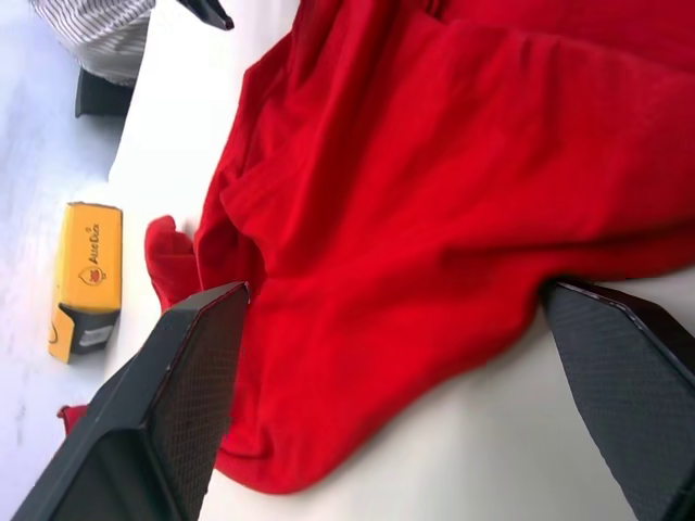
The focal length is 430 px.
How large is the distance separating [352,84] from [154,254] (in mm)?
192

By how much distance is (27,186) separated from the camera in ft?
2.687

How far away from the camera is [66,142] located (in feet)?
2.890

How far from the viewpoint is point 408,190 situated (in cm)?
12.8

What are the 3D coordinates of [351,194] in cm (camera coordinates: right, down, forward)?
(0.1, -2.3, 15.5)

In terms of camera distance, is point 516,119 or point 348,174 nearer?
point 516,119

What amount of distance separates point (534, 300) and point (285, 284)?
0.353 feet

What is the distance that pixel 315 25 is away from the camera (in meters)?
0.191

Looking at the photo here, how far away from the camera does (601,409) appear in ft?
0.255

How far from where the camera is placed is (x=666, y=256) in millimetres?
81

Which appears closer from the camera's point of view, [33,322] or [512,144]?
[512,144]

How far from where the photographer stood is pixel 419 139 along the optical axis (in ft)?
0.414

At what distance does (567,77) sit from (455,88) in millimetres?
32

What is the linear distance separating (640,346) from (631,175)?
0.109ft

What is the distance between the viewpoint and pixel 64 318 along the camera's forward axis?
0.556 meters

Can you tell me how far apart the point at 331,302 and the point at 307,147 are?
0.068 meters

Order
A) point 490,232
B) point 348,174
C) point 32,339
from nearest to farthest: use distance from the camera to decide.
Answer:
point 490,232 → point 348,174 → point 32,339

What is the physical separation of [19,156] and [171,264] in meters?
0.808

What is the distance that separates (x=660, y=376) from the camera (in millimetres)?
62

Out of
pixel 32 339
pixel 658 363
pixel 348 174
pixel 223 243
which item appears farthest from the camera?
pixel 32 339

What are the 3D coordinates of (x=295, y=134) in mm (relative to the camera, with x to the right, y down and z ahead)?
(-22, -54, 184)

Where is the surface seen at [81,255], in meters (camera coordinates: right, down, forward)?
(-0.351, -0.005, 0.559)

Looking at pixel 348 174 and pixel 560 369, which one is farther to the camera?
pixel 348 174
